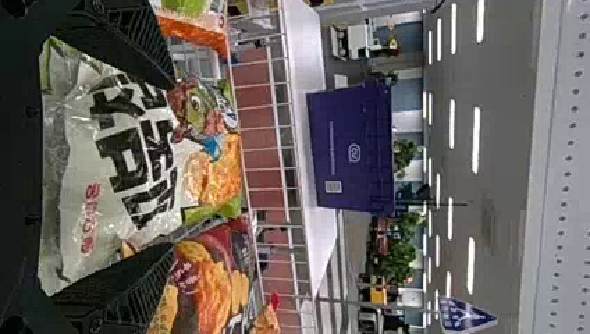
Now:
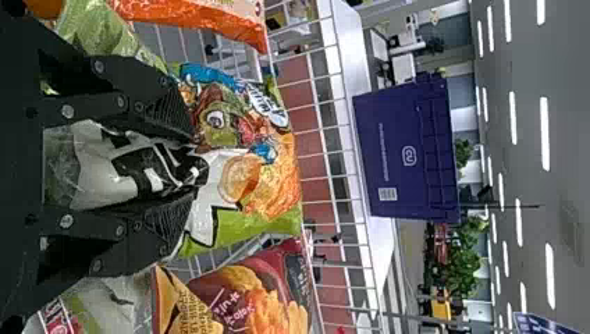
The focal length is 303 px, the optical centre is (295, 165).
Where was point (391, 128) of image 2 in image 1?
[340, 126]
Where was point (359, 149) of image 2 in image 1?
[309, 143]
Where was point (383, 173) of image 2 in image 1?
[330, 167]
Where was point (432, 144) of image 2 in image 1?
[374, 143]
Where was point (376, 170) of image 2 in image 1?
[324, 164]
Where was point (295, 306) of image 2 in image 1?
[238, 274]
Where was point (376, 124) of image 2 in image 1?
[327, 121]
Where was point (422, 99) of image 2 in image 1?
[368, 102]
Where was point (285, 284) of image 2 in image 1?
[230, 256]
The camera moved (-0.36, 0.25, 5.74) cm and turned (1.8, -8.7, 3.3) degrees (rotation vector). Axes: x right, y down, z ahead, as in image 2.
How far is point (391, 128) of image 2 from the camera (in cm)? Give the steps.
Match in image 1: (340, 126)
Lens distortion: small
Corrected for the turn = (340, 126) rotated by (-1.8, 8.7, -3.3) degrees = (386, 131)
Parallax in x = 386 - 391 = -5 px, too small to triangulate
Depth by eye: about 110.7 cm
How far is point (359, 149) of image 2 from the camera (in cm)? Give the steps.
Match in image 1: (309, 143)
Lens distortion: small
Corrected for the turn = (309, 143) rotated by (-1.8, 8.7, -3.3) degrees = (355, 150)
Parallax in x = 355 - 359 = -4 px, too small to triangulate
Depth by eye: about 119.4 cm
